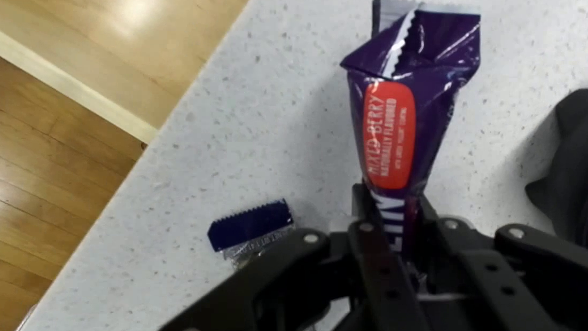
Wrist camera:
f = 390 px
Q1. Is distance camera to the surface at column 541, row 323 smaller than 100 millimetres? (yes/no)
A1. yes

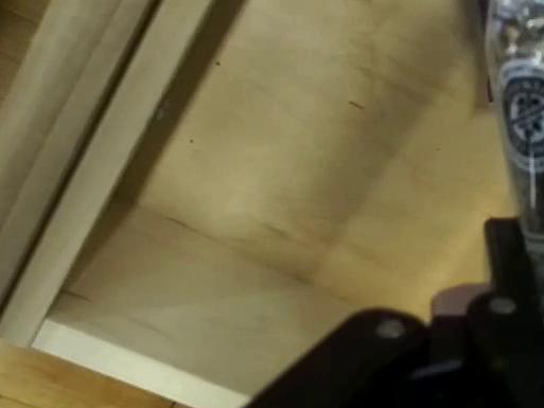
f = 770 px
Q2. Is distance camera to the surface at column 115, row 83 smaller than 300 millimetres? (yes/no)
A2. yes

